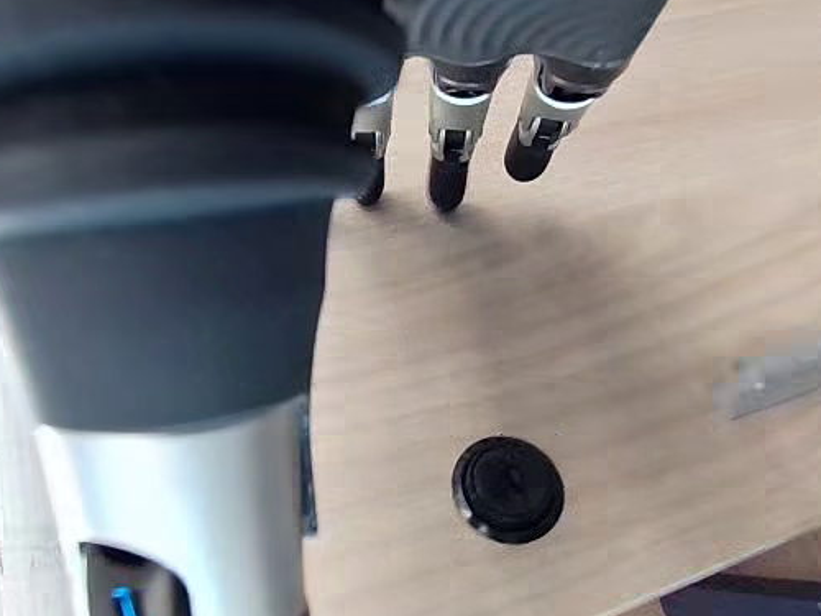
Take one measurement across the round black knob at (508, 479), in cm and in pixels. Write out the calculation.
True size ≈ 3.2 cm
Edge pixels: (508, 437), (508, 544)
Apparent size = 544 − 437 = 107 px
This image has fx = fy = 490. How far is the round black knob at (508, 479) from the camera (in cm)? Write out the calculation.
Distance = focal length × true size / apparent size = 490 × 3.2 / 107 = 14.7 cm
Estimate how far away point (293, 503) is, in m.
0.06
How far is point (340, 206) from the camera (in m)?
0.19
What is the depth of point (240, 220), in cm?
5.0
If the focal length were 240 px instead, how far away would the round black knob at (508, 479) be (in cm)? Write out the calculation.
Distance = focal length × true size / apparent size = 240 × 3.2 / 107 = 7.2 cm
